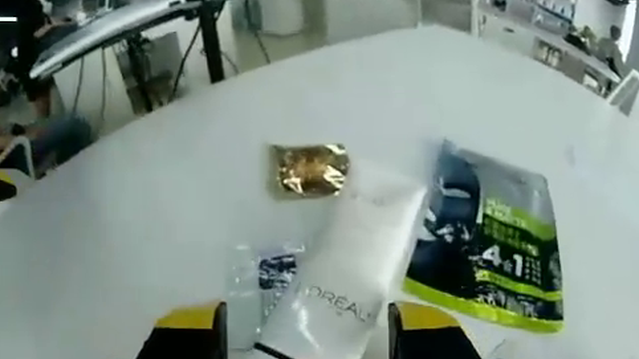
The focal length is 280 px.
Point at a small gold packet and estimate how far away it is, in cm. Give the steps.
Position in the image: (309, 168)
Edge pixels: (276, 170), (348, 170)
Size in pixels = 348 - 276 = 72 px
Physical size ≈ 5.6 cm
Depth = focal length * physical size / size in pixels = 280 * 5.6 / 72 = 21.8 cm
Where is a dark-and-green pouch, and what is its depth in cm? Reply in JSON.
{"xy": [492, 240], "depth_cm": 15.9}
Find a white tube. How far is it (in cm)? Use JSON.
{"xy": [333, 319], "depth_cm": 10.7}
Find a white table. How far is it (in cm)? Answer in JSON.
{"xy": [154, 207], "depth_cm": 19.7}
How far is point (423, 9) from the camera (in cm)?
149.4
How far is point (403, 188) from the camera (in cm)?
19.9
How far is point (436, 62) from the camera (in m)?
0.433
